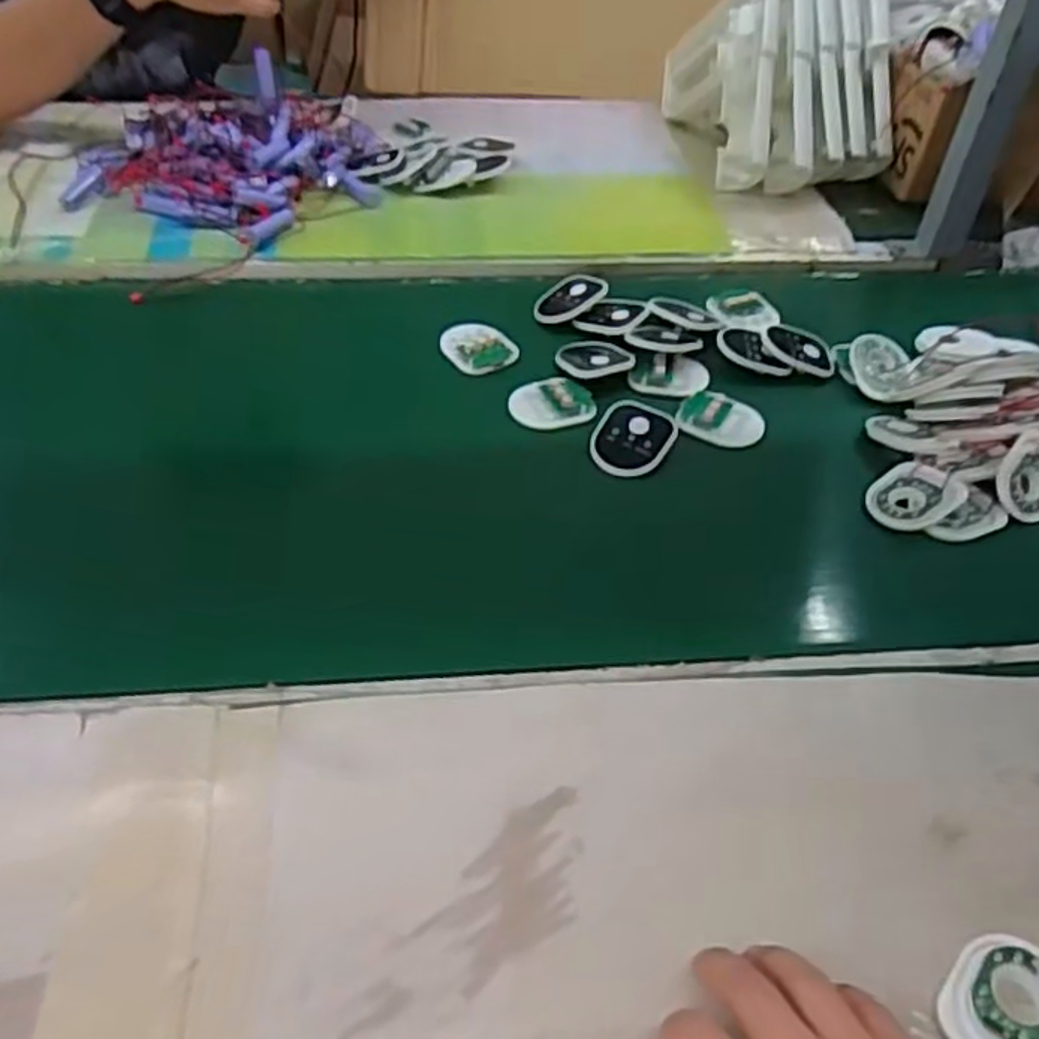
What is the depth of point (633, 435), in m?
0.595
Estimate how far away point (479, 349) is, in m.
0.666
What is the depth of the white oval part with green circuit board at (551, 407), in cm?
63.0
